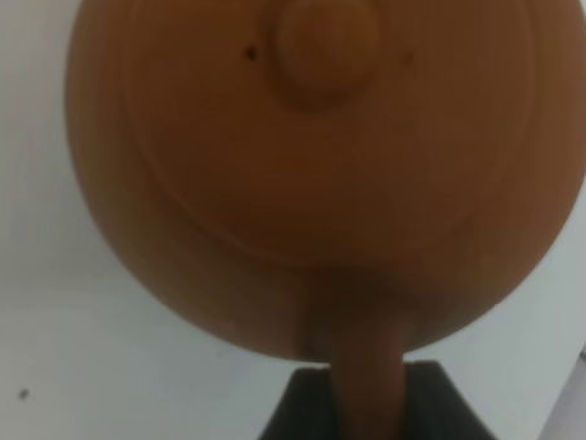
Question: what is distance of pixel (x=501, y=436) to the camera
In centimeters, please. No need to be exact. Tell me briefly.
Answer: The camera sees pixel (x=501, y=436) at a depth of 47 cm.

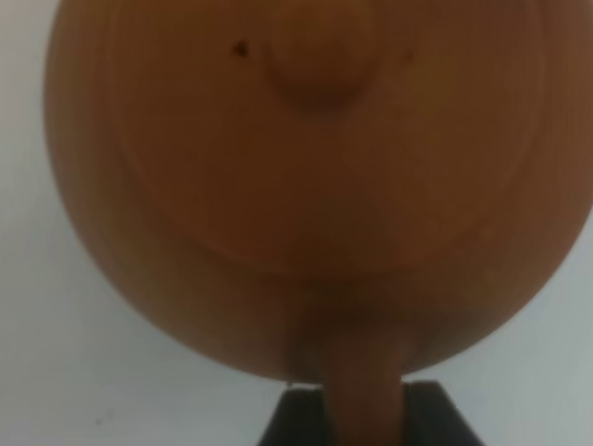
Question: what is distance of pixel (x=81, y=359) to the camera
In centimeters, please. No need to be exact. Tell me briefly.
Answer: The camera sees pixel (x=81, y=359) at a depth of 23 cm.

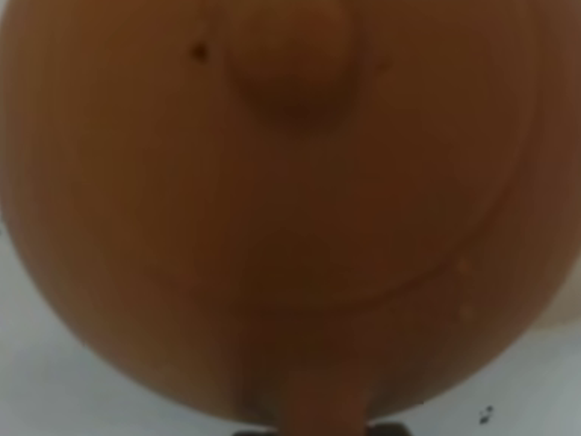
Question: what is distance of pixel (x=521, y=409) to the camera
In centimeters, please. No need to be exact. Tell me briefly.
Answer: The camera sees pixel (x=521, y=409) at a depth of 26 cm.

